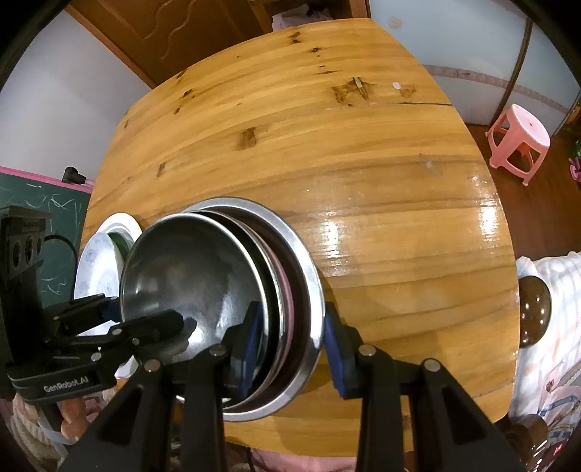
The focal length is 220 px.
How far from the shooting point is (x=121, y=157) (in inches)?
12.47

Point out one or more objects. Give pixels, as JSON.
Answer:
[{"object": "chalkboard", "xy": [62, 219]}, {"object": "pink plastic stool", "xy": [517, 141]}]

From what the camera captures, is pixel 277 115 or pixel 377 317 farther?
pixel 277 115

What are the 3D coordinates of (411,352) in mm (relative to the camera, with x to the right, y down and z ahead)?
(86, 73, 130)

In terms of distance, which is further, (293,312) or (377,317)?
(377,317)

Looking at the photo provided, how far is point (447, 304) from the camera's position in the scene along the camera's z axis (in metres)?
0.129

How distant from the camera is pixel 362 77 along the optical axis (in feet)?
0.634

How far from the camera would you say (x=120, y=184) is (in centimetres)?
28.7

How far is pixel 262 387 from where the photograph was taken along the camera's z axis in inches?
3.88

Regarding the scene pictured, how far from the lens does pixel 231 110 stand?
0.235 metres

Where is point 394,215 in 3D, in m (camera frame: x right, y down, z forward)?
(0.079, -0.027, 0.155)

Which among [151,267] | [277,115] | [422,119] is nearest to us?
[151,267]

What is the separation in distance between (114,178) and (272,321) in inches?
16.53

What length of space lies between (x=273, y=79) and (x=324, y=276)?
0.853 feet

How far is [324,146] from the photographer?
7.26 inches

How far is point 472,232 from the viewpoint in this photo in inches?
5.19

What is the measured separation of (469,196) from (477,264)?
0.057m

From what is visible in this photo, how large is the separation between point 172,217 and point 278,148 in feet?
0.420
